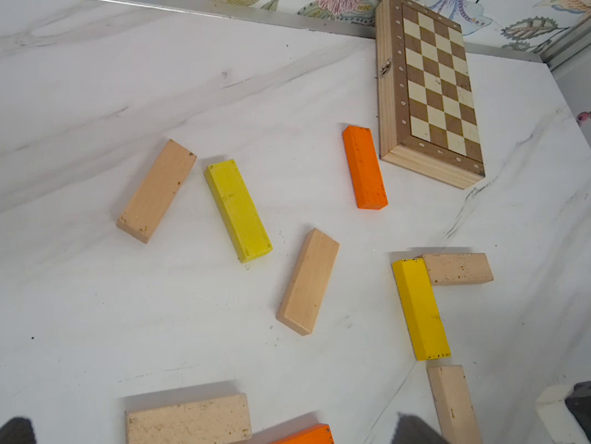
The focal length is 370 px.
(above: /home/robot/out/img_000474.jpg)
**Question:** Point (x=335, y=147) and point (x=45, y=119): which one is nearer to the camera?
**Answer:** point (x=45, y=119)

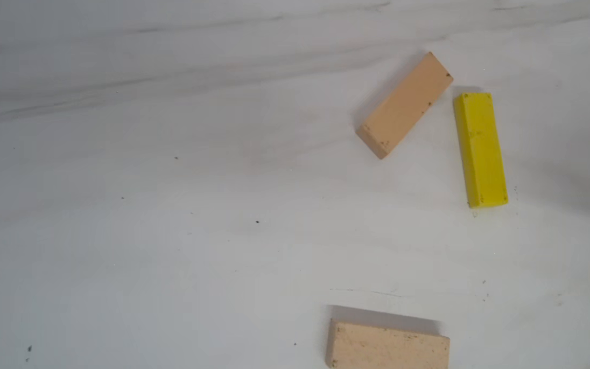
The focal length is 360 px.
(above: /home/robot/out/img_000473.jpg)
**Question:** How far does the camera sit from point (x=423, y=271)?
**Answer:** 26.3 cm

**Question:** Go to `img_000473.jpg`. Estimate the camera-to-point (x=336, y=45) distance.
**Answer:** 29.5 cm

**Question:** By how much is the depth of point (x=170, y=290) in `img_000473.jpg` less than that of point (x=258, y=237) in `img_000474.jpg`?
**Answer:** 9.6 cm

